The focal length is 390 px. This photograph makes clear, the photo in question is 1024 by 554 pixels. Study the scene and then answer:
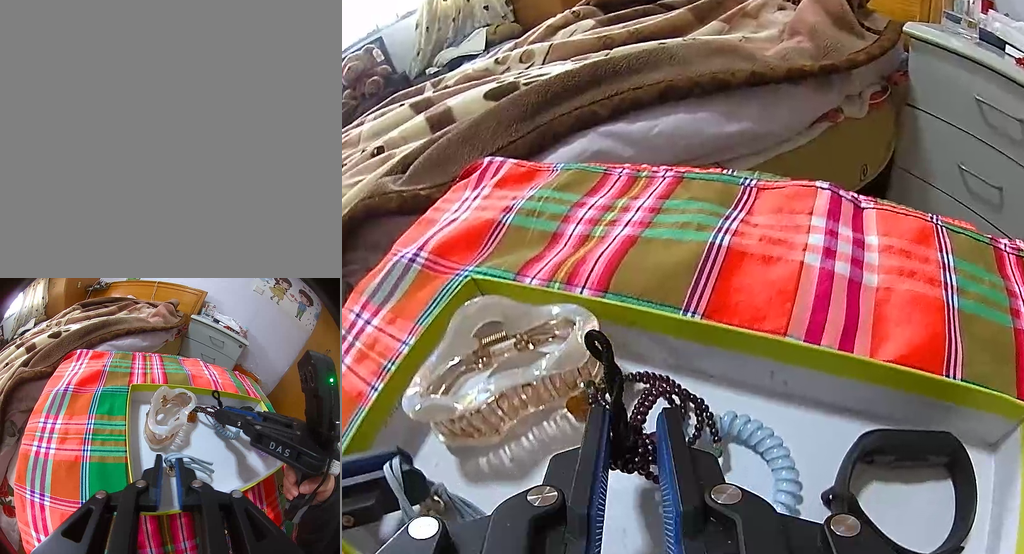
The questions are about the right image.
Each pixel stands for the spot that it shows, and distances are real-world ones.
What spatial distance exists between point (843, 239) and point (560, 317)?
15.7 cm

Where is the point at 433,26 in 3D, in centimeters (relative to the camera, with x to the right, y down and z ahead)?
(-135.2, -154.7, 156.7)

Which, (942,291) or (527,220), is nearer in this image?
(942,291)

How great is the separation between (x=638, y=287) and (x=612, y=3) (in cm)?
127.9

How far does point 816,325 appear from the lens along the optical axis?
175mm

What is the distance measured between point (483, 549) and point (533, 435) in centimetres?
10.3

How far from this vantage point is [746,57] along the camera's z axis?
493 millimetres

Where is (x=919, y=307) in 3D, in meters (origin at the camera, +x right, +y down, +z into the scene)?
(0.124, 0.011, 0.175)

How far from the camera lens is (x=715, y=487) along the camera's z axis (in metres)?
0.08

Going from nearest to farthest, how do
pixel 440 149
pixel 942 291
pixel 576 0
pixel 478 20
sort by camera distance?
pixel 942 291
pixel 440 149
pixel 576 0
pixel 478 20

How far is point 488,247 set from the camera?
25.5 cm

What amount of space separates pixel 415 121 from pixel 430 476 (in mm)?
802

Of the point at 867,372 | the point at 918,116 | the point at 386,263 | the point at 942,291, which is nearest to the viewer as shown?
the point at 867,372

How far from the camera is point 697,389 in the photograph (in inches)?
6.35

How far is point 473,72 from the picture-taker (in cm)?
84.7

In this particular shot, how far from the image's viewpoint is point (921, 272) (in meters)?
0.19

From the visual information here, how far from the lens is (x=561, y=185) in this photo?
0.941ft

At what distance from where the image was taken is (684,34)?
32.16 inches

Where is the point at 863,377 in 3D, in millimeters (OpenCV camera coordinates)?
(70, 36, 133)

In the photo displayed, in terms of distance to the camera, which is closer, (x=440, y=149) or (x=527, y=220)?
(x=527, y=220)

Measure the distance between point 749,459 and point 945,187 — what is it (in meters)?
0.75

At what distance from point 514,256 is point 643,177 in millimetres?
112

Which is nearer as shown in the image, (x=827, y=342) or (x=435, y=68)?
(x=827, y=342)
